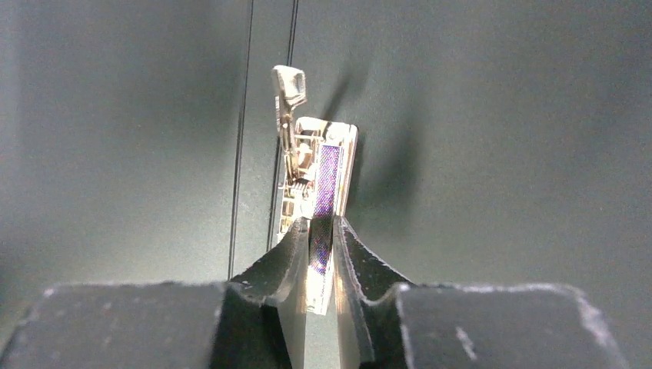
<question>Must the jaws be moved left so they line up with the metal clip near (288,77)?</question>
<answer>yes</answer>
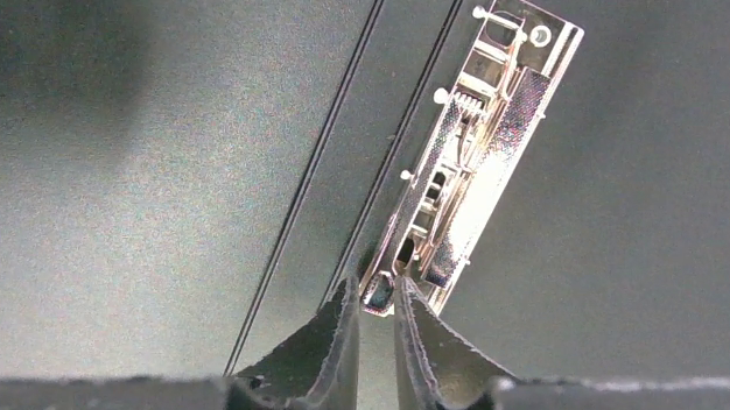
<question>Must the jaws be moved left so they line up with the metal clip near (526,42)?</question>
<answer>no</answer>
